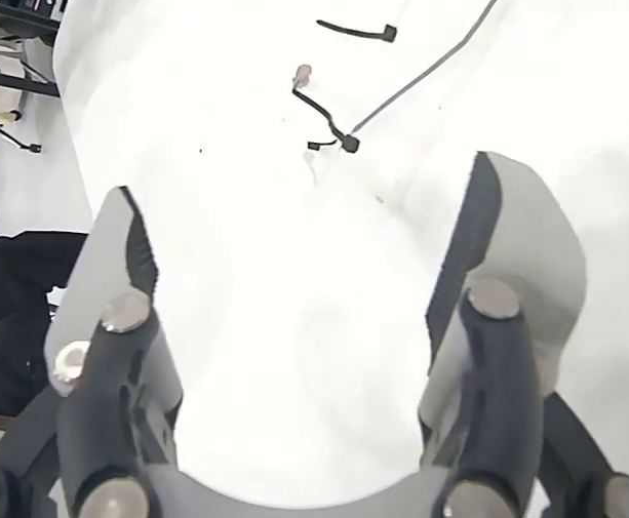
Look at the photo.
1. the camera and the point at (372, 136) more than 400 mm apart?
no
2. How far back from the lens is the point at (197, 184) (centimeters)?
30.9
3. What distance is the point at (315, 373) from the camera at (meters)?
0.236
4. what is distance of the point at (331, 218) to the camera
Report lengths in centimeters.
22.6
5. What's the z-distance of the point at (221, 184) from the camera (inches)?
11.4
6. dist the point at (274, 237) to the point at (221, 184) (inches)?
2.3
